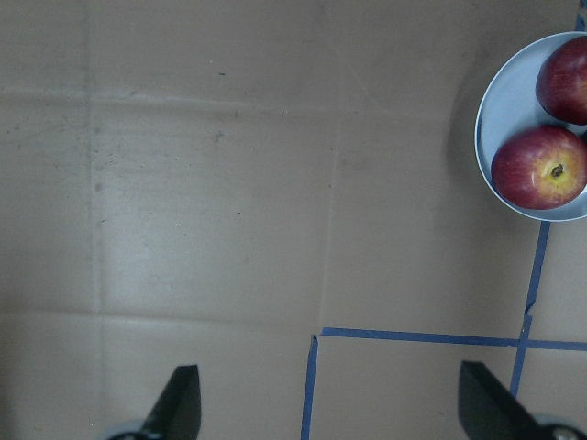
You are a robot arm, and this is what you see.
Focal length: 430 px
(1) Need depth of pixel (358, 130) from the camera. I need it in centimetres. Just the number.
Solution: 43.6
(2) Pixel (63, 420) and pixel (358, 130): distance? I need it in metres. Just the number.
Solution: 0.474
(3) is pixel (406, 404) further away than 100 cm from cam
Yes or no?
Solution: No
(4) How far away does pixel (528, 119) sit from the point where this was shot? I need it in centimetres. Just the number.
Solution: 42.7
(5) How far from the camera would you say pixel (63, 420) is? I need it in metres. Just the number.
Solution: 0.499
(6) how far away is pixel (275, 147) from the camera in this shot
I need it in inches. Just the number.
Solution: 17.3
